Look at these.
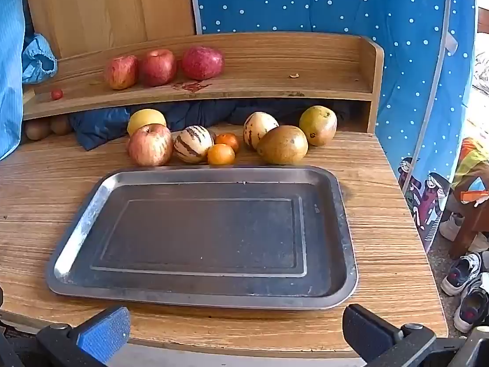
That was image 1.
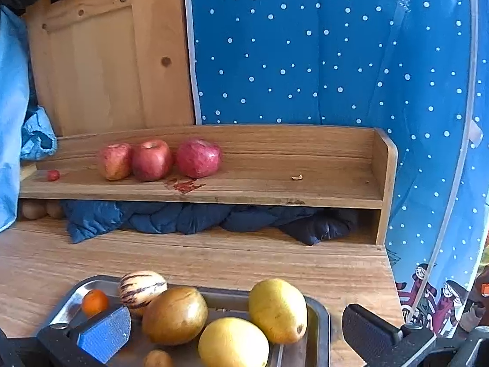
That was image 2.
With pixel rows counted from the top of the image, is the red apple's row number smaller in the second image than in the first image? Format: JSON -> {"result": "no"}
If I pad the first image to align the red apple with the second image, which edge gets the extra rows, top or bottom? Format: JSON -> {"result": "top"}
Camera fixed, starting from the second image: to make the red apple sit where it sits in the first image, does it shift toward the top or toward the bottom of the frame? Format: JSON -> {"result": "toward the top"}
